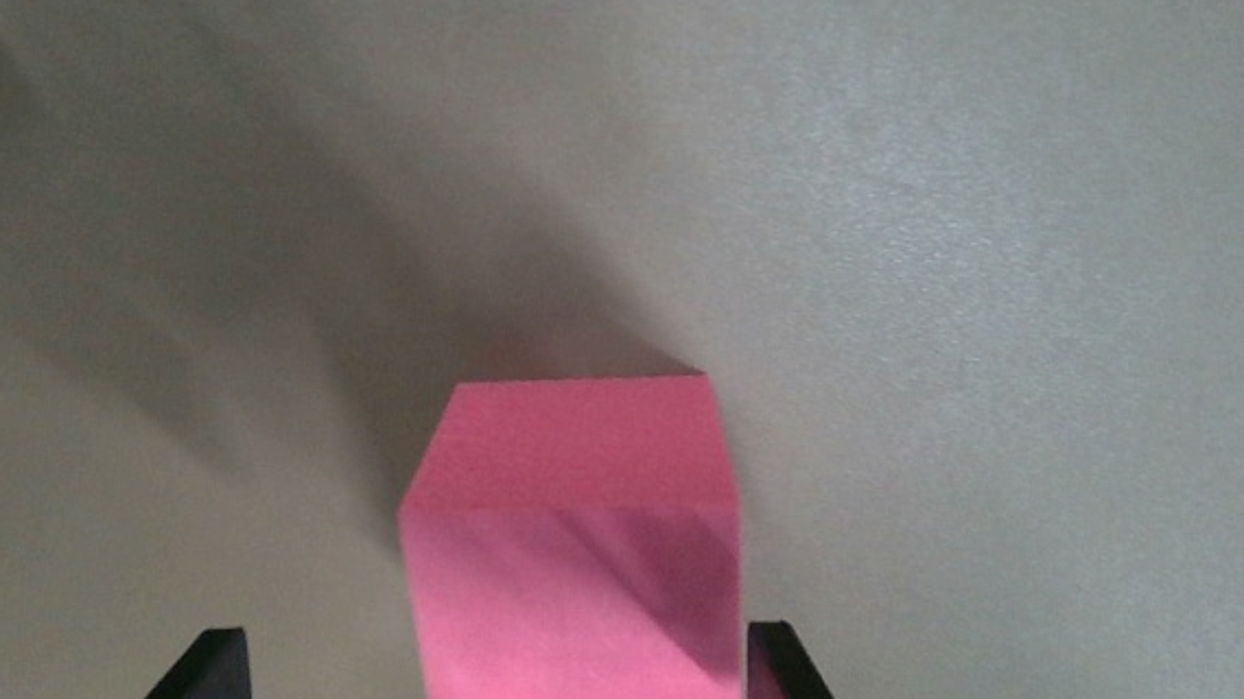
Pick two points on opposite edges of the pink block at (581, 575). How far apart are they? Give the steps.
Actual size ≈ 5.8 cm
Edge pixels: (410, 579), (738, 572)
Size in pixels = sqrt((738 - 410)^2 + (579 - 572)^2) = 328 px
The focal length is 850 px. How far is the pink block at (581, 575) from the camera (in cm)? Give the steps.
Distance from the camera = focal length * actual size / size in pixels = 850 * 5.8 / 328 = 15.0 cm
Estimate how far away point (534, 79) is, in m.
0.18
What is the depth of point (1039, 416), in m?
0.20
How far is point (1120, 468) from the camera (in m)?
0.20
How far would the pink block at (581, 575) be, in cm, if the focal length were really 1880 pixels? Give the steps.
Distance from the camera = focal length * actual size / size in pixels = 1880 * 5.8 / 328 = 33.2 cm
